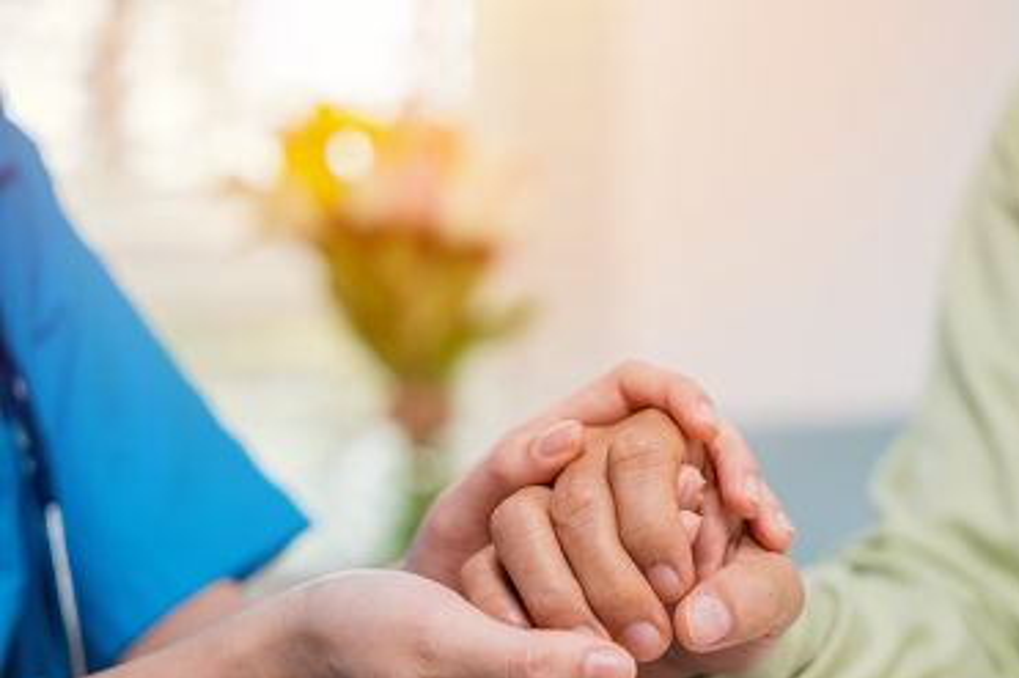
<question>Which is farther away in this picture, the flower arrangement or point (133, 193)?</question>
<answer>point (133, 193)</answer>
<question>depth of point (113, 629)
Use feet.</question>
<answer>roughly 5.1 feet</answer>
<question>depth from camera for point (624, 218)
Use feet.</question>
<answer>roughly 10.7 feet</answer>
<question>Point (808, 339) is less than 25 feet from camera, true?</question>
<answer>yes</answer>
